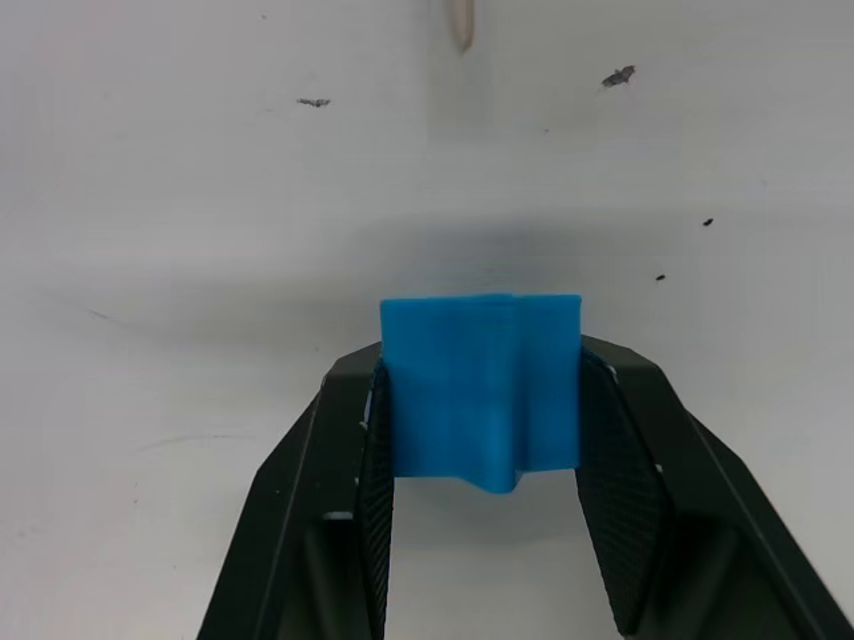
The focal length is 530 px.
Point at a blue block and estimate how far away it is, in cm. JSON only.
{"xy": [481, 387], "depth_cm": 7.9}
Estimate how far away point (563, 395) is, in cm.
8.3
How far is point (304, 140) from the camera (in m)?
0.10
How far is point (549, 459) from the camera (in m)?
0.08
